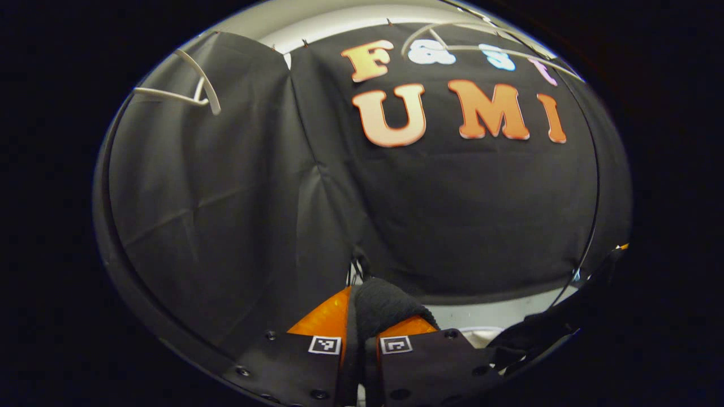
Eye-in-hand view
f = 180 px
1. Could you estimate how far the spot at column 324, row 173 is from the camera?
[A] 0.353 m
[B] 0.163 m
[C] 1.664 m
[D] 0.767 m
[D]
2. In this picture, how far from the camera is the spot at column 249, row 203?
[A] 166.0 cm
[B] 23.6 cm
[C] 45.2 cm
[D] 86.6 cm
[C]
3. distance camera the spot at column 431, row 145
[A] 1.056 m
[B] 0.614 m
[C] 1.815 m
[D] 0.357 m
[B]
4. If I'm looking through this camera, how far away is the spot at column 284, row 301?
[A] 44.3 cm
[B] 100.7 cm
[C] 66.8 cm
[A]
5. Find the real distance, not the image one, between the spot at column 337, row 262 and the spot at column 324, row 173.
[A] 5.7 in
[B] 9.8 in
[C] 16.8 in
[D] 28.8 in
[C]
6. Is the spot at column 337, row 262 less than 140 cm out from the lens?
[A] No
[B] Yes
[B]
